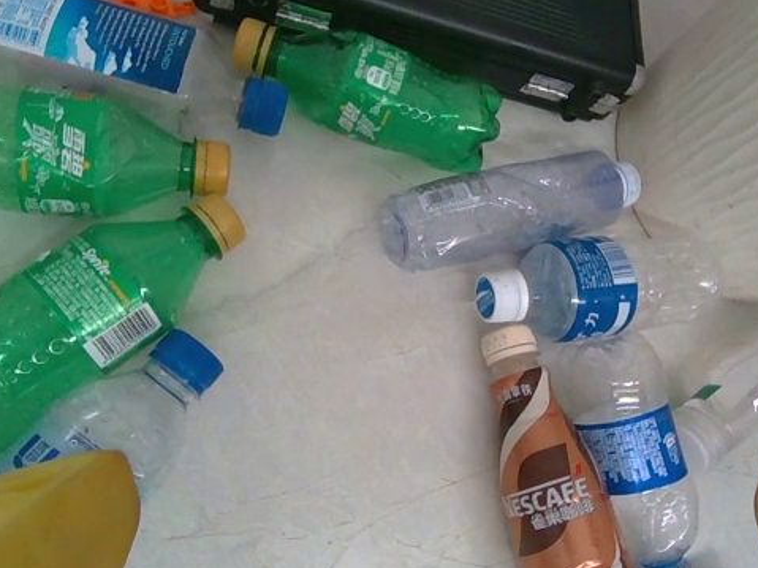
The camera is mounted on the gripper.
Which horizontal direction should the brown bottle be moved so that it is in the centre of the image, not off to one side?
Left.

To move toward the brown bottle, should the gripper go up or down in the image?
Down.

